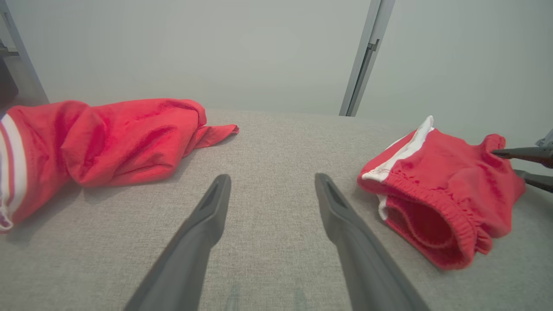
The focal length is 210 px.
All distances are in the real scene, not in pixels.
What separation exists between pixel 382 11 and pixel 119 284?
80.9 centimetres

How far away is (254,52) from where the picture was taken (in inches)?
24.72

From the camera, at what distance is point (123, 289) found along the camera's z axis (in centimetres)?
14.8

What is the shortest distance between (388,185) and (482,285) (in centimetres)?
11.5

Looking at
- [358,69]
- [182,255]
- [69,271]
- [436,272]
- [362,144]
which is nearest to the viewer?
[182,255]

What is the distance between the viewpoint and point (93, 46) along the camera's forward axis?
56.1cm

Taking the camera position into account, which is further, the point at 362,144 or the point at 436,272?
the point at 362,144

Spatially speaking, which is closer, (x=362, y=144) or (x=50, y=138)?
(x=50, y=138)

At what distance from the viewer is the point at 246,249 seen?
0.179 m

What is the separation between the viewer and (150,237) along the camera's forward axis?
179mm

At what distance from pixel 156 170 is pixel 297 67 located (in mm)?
562

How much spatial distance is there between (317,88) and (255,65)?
21.8 centimetres

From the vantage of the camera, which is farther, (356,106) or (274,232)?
(356,106)

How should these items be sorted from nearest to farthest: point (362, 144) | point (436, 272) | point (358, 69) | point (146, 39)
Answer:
point (436, 272), point (362, 144), point (146, 39), point (358, 69)

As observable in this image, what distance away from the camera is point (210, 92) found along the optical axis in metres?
0.679

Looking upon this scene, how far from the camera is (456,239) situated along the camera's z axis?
0.152 metres

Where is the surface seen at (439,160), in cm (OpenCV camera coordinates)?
(18.7, 1.2, 23.8)

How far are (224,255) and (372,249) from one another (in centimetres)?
14.3

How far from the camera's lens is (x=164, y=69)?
62.3 cm

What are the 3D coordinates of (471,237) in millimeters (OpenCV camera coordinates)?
(143, 64, 150)

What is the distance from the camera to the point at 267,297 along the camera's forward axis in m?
0.154

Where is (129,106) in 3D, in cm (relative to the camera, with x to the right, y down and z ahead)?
(-18.8, -5.5, 27.3)

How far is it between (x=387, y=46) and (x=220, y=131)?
2.127ft
